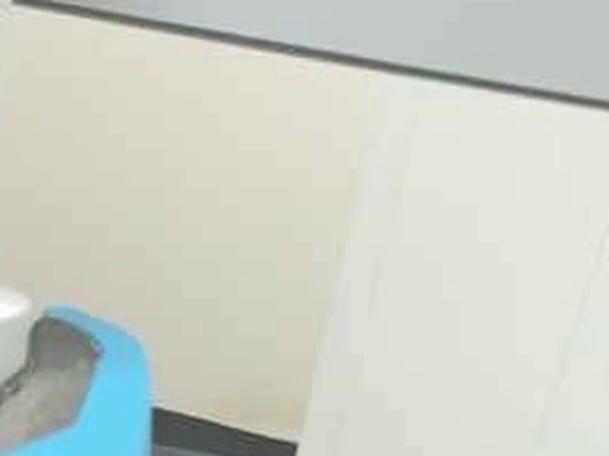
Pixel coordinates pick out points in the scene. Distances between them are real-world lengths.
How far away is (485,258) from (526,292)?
0.089 ft

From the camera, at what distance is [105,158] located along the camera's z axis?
3.350 ft

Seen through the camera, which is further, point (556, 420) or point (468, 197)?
point (468, 197)

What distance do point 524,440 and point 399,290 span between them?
0.317ft

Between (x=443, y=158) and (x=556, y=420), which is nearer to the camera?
(x=556, y=420)

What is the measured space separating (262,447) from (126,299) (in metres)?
0.212

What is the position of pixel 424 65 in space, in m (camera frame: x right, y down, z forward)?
(0.019, -0.026, 0.161)

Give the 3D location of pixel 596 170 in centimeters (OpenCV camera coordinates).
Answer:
(8.6, -1.7, 30.4)

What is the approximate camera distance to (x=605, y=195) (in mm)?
301

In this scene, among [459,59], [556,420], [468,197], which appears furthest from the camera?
[468,197]

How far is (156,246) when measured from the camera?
40.75 inches

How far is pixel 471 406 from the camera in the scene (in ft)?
1.150

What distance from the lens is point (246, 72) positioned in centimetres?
96.9

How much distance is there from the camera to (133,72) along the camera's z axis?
39.00 inches

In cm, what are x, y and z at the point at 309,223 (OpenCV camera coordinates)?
(0.4, -0.5, 99.8)

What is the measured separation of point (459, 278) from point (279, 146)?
632mm

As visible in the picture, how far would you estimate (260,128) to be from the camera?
3.221 ft

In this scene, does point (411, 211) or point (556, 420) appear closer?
point (556, 420)

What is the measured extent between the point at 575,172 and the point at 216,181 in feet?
2.340

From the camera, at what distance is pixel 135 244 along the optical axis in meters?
1.039

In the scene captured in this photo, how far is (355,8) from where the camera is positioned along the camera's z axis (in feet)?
0.527

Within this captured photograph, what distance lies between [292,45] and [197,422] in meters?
0.925

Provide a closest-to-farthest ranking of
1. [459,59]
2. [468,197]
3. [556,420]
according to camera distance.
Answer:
[459,59] → [556,420] → [468,197]
